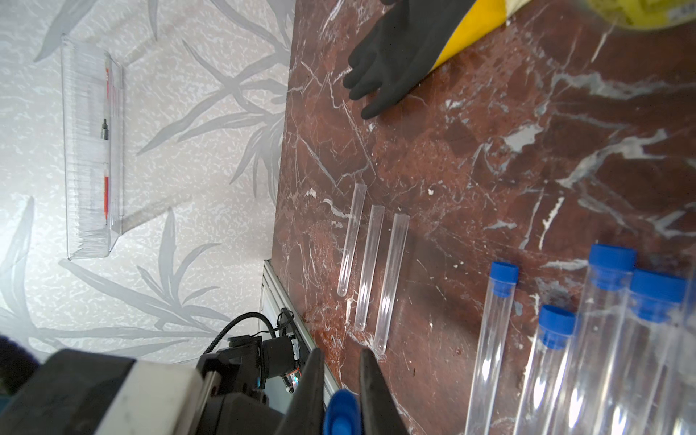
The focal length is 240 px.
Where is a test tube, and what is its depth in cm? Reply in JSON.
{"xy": [378, 209], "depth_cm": 28.6}
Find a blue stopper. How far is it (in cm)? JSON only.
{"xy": [556, 319], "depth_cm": 13.7}
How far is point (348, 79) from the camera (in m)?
0.303
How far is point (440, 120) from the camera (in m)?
0.219
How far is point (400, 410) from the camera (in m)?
0.253
